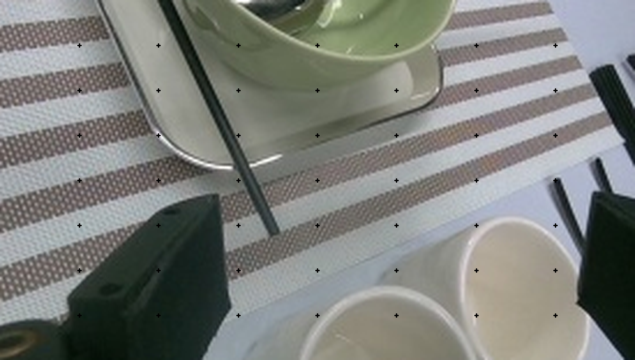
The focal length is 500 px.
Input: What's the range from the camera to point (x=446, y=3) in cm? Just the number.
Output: 20.7
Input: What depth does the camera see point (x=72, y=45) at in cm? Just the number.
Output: 21.0
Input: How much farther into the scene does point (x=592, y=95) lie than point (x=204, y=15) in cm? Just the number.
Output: 15.3
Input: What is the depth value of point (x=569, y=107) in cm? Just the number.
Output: 32.4
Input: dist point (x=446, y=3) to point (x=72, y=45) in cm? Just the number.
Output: 15.4
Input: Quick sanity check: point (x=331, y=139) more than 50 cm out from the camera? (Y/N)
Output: N
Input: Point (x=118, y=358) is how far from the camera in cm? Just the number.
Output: 6.6
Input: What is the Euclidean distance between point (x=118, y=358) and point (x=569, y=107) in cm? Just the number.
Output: 33.1
